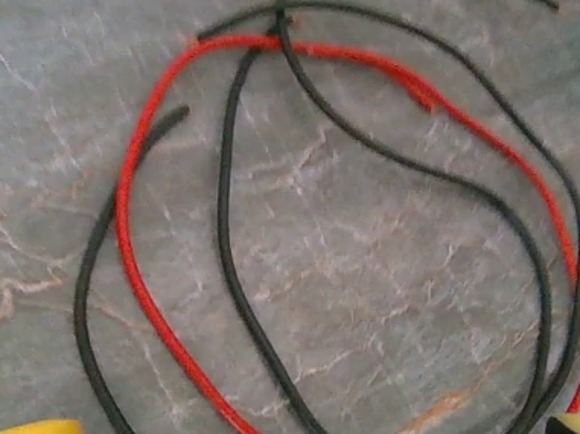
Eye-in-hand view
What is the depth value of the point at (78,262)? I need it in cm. Somewhere near 16.2 centimeters.
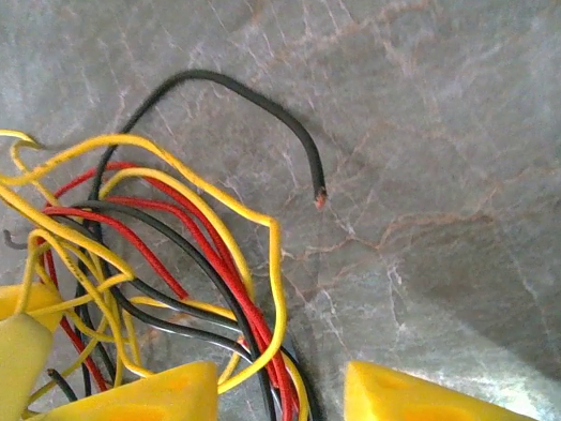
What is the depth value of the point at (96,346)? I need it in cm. Somewhere near 20.9 centimeters.
